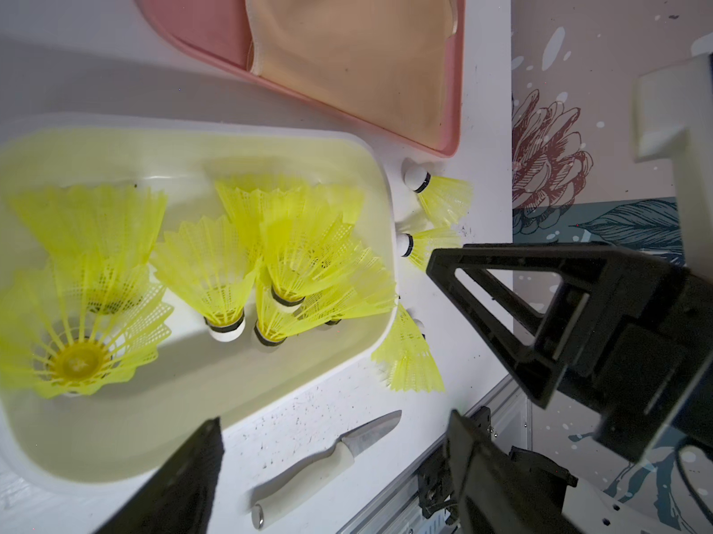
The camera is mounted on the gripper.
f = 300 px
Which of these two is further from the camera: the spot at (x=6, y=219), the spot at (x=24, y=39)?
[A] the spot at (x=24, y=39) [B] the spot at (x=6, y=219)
A

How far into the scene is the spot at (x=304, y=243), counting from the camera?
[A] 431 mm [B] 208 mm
B

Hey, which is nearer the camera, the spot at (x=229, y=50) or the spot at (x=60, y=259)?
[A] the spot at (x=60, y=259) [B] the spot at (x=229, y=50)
A

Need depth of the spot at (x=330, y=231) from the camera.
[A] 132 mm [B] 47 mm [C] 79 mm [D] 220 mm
D

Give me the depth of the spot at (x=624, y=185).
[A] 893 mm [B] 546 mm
B

